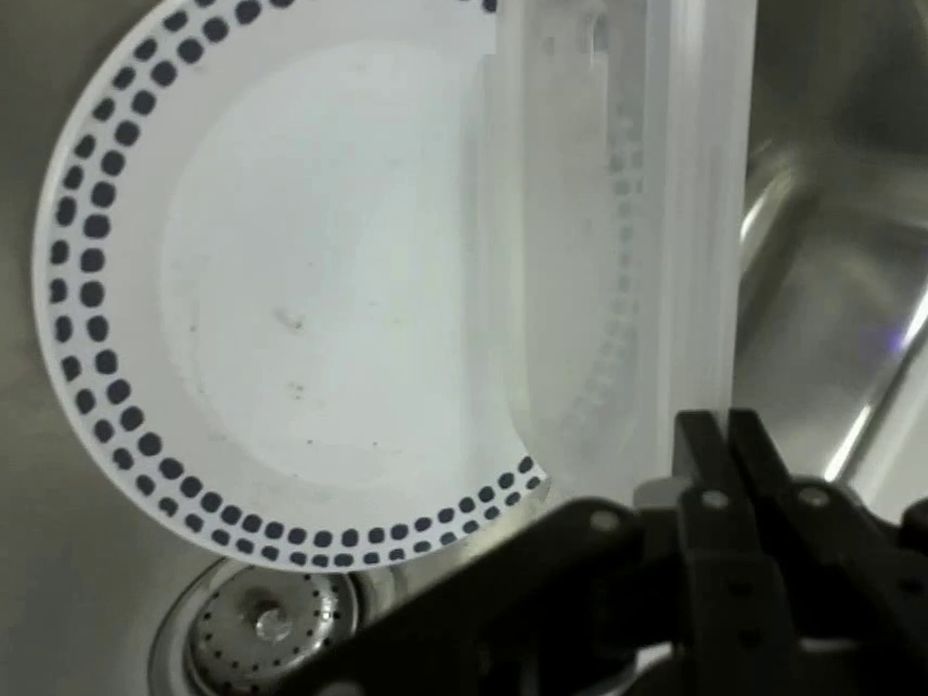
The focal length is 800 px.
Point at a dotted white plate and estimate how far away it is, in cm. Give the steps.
Position in the image: (262, 292)
Edge pixels: (34, 300), (482, 258)
Size in pixels = sqrt((482 - 34)**2 + (300 - 258)**2) = 450 px
Actual size ~ 16.9 cm
Depth = focal length * actual size / size in pixels = 800 * 16.9 / 450 = 30.0 cm
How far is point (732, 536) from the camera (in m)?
0.117
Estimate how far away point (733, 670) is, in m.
0.081
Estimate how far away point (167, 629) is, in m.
0.344
